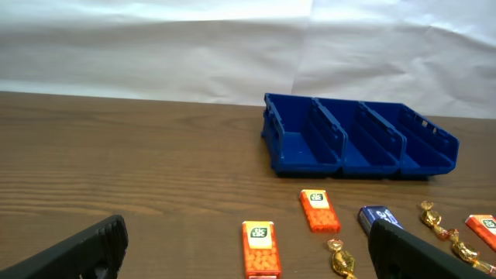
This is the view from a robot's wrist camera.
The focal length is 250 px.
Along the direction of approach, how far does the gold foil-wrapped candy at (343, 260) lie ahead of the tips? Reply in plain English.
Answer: The along-axis distance from the fingertips to the gold foil-wrapped candy at (343, 260) works out to 120 mm.
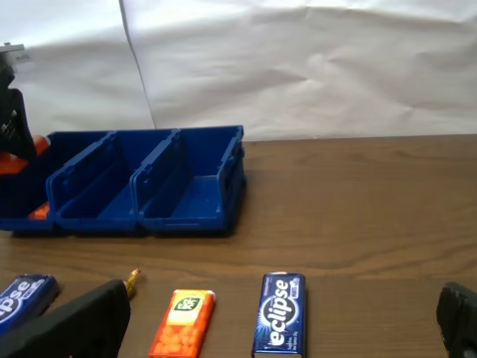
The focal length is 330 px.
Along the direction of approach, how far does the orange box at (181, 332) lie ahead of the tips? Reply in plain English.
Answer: The along-axis distance from the fingertips to the orange box at (181, 332) works out to 97 mm.
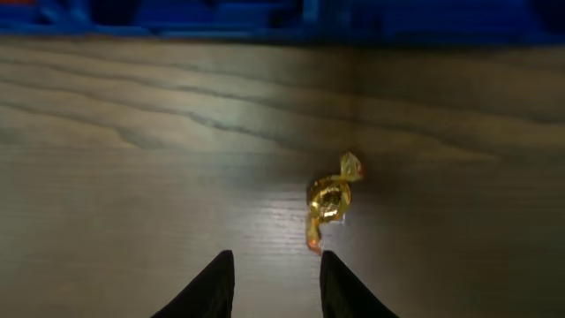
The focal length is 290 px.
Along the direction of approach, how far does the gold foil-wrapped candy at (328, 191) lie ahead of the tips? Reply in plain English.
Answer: The along-axis distance from the fingertips to the gold foil-wrapped candy at (328, 191) works out to 53 mm.
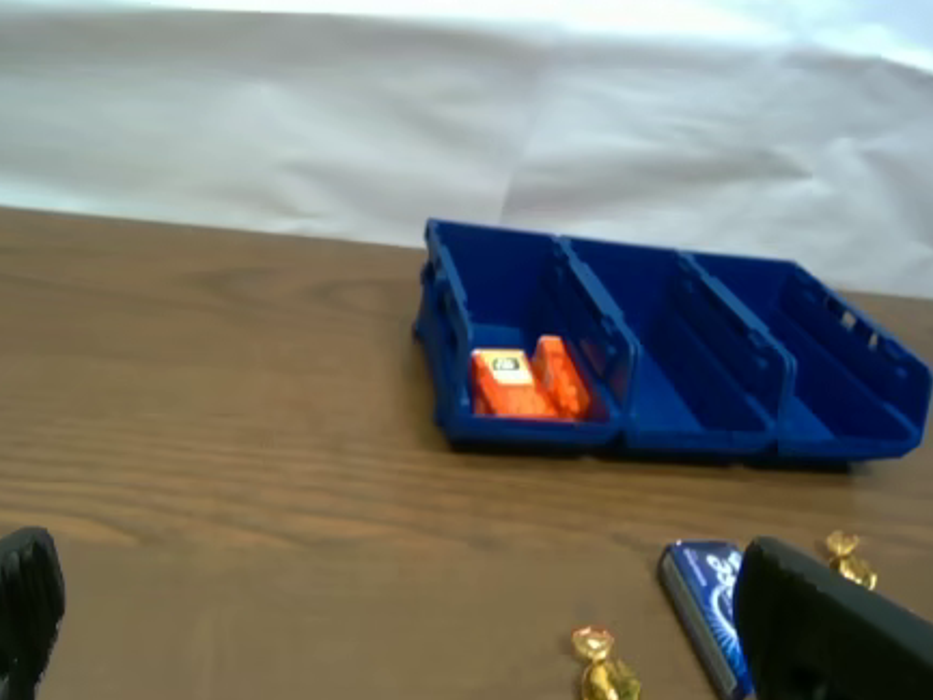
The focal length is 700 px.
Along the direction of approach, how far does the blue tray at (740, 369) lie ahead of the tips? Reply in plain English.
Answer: The along-axis distance from the fingertips to the blue tray at (740, 369) works out to 324 mm.
